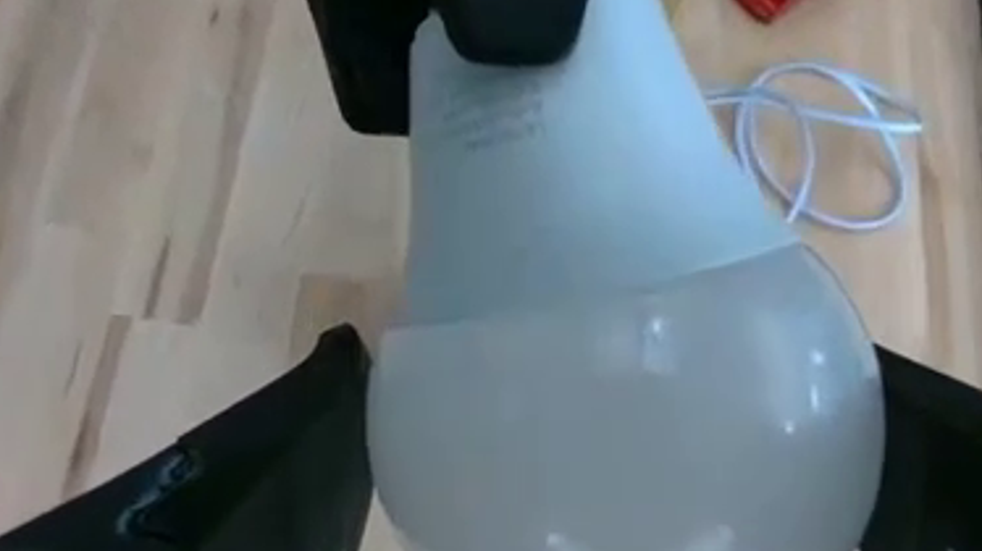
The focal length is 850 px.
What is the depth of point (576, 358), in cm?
8.3
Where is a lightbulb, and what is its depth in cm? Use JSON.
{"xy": [626, 431], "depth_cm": 8.3}
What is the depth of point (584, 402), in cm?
8.3
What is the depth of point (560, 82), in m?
0.091
